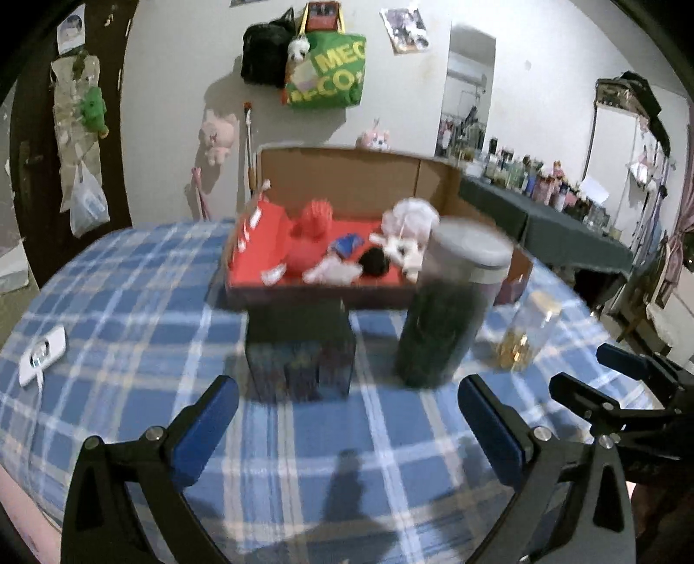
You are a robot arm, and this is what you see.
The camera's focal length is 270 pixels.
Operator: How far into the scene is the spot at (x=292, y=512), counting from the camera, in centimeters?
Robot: About 12.1 centimeters.
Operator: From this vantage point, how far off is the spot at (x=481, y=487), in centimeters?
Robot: It's 13.5 centimeters away.
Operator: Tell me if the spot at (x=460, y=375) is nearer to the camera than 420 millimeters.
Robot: Yes
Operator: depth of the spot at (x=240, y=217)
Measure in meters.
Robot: Its depth is about 0.293 meters.
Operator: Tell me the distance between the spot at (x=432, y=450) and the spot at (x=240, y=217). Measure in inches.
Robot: My estimate is 12.2 inches.
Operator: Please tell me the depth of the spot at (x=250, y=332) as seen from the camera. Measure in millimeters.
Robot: Around 154 millimeters.
